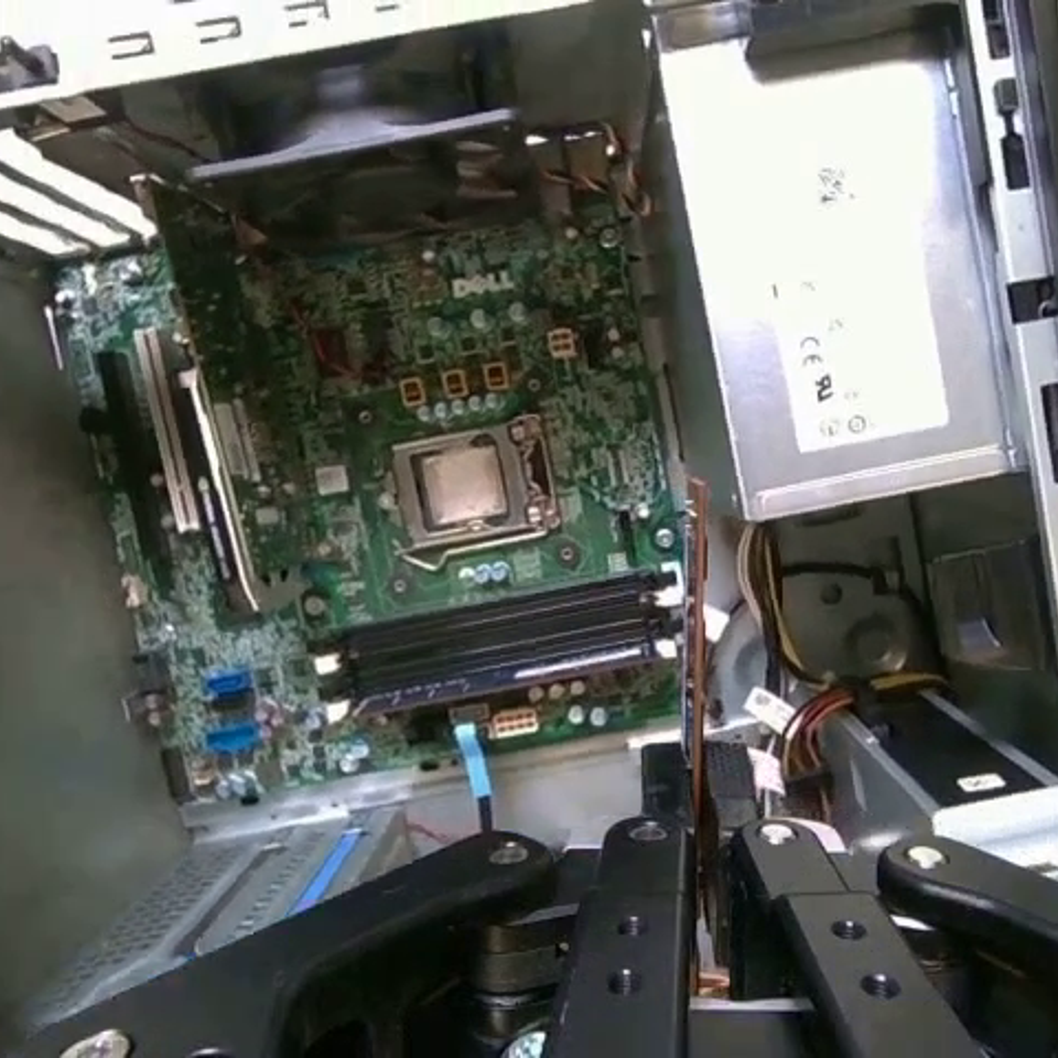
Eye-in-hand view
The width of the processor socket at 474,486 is 2.6 inches.
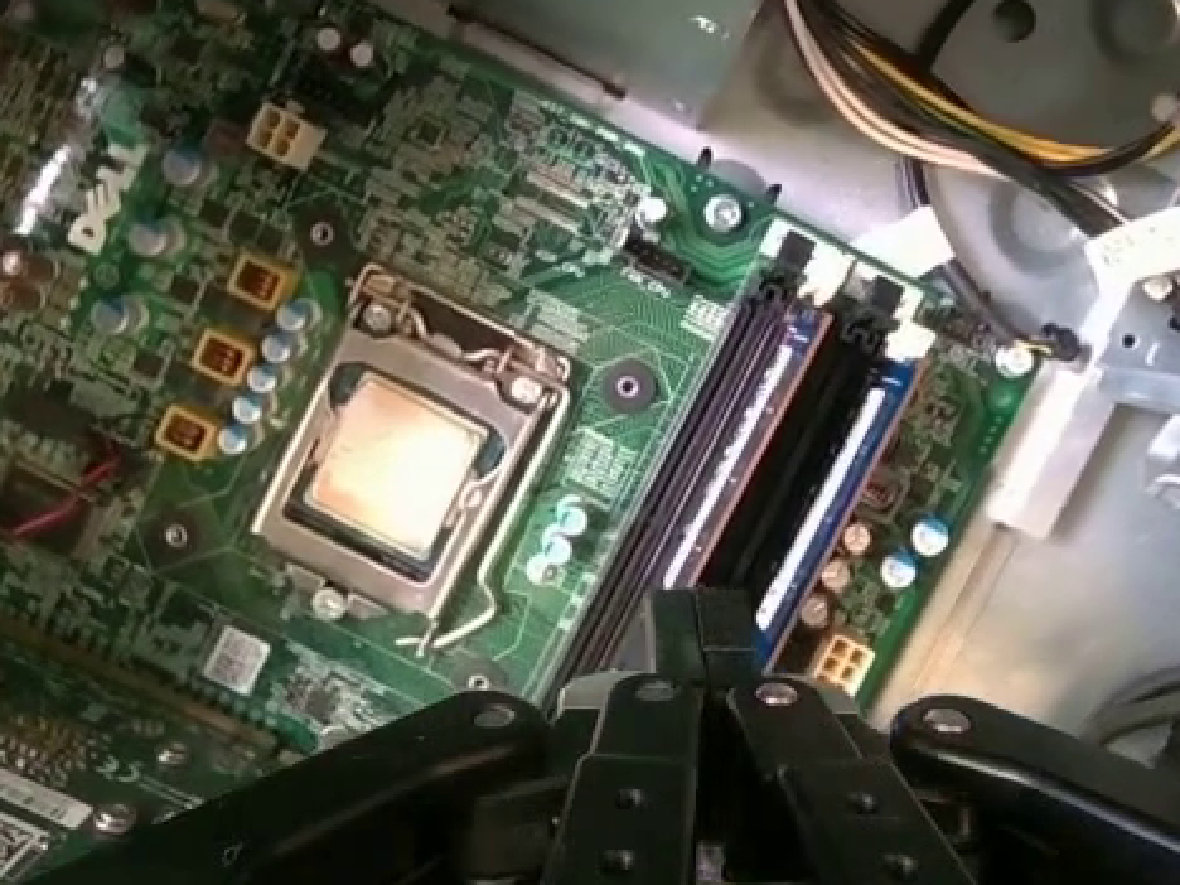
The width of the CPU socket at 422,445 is 2.0 inches.
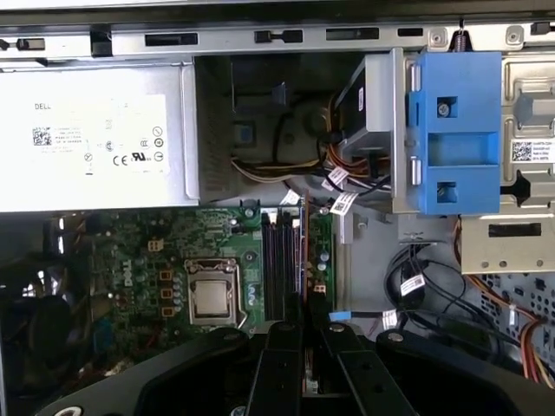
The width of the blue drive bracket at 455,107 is 1.8 inches.
